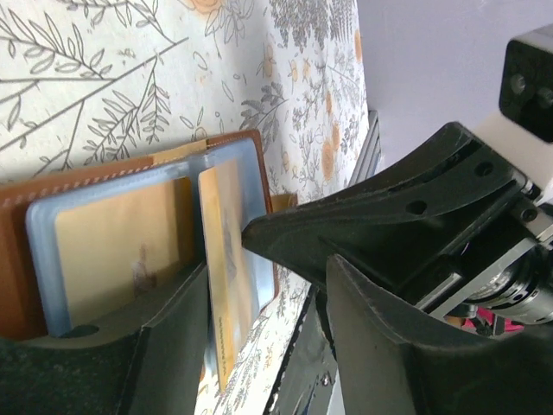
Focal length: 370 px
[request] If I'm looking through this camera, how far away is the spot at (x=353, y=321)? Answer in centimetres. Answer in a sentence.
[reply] The camera is 9.2 cm from the spot at (x=353, y=321).
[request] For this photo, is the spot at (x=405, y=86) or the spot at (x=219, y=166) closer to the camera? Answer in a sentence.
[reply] The spot at (x=219, y=166) is nearer the lens.
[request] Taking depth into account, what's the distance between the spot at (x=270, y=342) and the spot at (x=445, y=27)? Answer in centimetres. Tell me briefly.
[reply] approx 48.6 cm
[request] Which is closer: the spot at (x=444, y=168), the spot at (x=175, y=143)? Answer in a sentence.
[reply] The spot at (x=175, y=143) sits closer.
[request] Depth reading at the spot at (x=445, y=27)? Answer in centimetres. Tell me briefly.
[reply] Looks like 50.4 cm.
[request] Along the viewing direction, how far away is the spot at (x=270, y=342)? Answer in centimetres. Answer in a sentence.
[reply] It's about 23.6 cm away.
